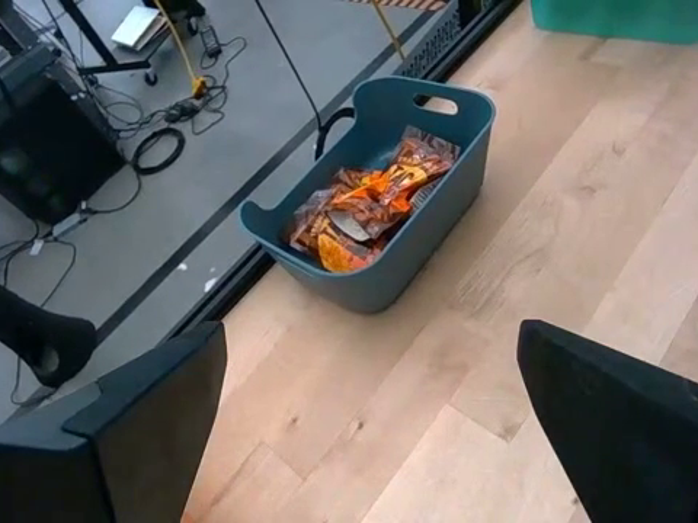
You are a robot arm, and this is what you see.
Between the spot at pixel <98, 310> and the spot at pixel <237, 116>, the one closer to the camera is the spot at pixel <98, 310>.
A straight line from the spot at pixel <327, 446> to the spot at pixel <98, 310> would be 1.7 m long.
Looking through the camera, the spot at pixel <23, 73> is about 1.9 m away.
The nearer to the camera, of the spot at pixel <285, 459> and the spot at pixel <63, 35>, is the spot at pixel <285, 459>.
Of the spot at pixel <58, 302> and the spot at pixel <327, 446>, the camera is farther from the spot at pixel <58, 302>.
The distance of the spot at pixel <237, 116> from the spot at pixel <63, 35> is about 1.7 m.
